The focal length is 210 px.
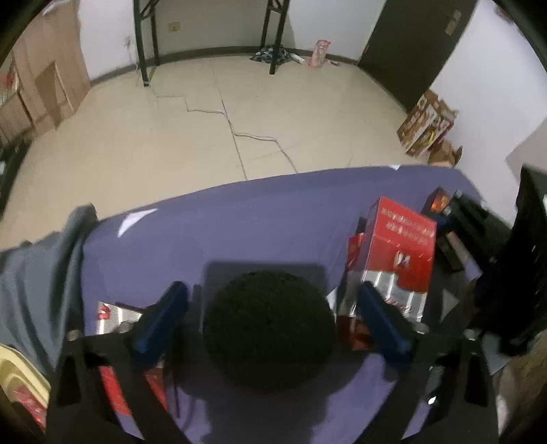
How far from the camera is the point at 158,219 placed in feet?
0.49

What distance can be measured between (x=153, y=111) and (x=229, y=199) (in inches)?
37.31

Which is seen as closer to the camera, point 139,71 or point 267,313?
point 267,313

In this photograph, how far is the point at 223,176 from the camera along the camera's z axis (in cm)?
67.3

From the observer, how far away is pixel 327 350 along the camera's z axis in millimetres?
89

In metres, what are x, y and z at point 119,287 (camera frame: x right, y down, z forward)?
(-0.113, 0.046, 0.121)

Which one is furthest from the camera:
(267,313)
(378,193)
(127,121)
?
(127,121)

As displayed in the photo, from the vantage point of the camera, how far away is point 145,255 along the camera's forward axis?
0.14m

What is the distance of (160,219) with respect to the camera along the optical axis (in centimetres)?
15.0

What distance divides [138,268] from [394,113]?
169.9 cm

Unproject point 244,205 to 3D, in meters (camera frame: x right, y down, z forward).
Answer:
(-0.021, -0.017, 0.167)

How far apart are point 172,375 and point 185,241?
0.10m

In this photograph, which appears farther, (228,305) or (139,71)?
(139,71)

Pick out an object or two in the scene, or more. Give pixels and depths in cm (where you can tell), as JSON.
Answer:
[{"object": "grey cloth", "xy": [41, 260]}, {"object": "yellow bowl", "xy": [21, 372]}, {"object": "purple-covered bench", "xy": [260, 225], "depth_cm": 16.1}, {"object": "tiled floor", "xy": [212, 133], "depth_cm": 75.3}]

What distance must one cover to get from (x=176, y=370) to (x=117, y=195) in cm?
67.5

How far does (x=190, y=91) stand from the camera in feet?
2.84

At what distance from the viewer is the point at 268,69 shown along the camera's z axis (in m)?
1.10

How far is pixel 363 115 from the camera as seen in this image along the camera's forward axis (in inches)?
42.12
